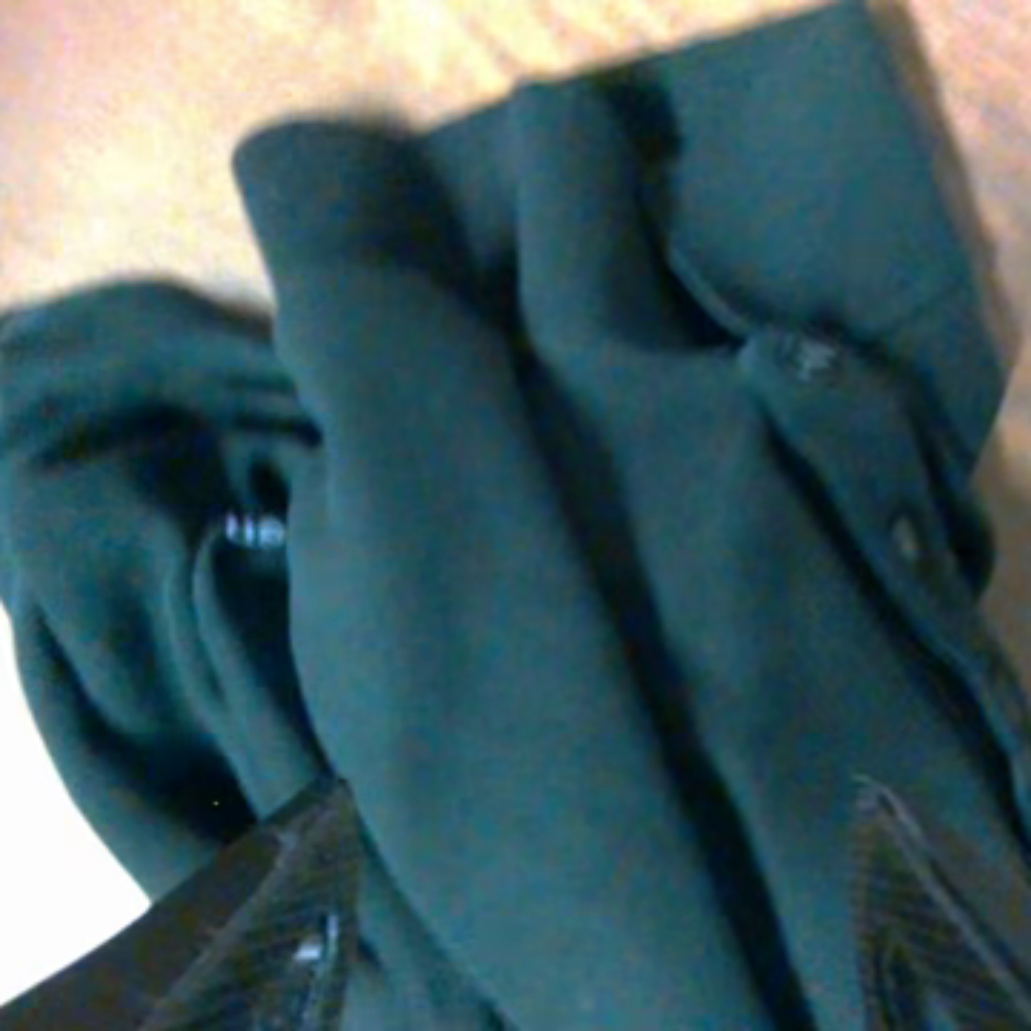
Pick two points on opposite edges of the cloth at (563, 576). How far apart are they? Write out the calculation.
Real span ≈ 20.7 cm
Edge pixels: (26, 691), (970, 489)
Span in the image = √((970 − 26)² + (691 − 489)²) = 965 px
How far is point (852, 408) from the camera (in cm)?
18.6
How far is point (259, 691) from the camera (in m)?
0.181
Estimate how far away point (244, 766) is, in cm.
18.9
